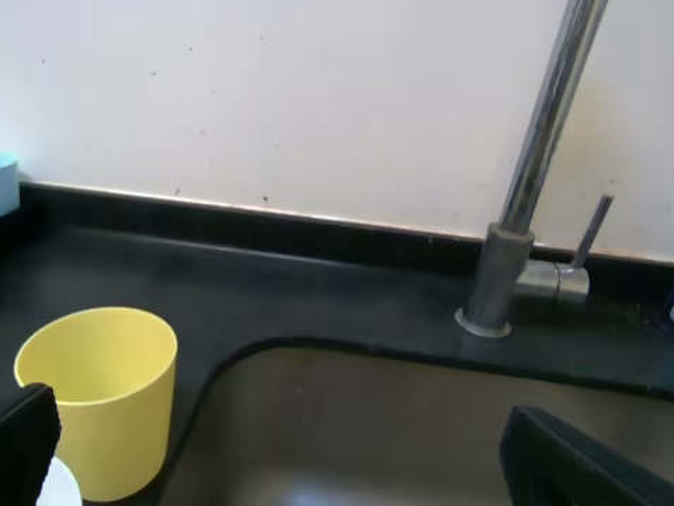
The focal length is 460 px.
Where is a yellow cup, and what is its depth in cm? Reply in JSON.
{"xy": [100, 353], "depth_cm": 26.1}
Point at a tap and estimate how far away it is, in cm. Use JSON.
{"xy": [511, 274], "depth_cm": 37.1}
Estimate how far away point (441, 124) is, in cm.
43.7
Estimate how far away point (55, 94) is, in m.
0.479
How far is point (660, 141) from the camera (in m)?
0.419
